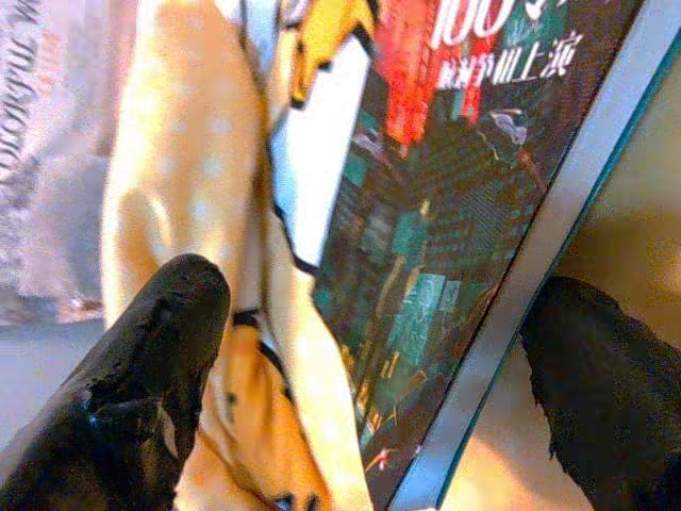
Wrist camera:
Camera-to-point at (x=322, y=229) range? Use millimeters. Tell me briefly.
196 mm from the camera.
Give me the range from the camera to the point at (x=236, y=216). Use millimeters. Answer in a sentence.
It's 252 mm away.
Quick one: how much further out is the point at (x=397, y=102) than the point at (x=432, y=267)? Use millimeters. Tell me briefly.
24 mm behind.
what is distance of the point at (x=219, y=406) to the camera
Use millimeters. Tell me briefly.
241 mm, roughly.
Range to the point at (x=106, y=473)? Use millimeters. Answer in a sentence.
It's roughly 56 mm from the lens.
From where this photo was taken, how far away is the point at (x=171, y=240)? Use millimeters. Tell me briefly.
232 mm from the camera.
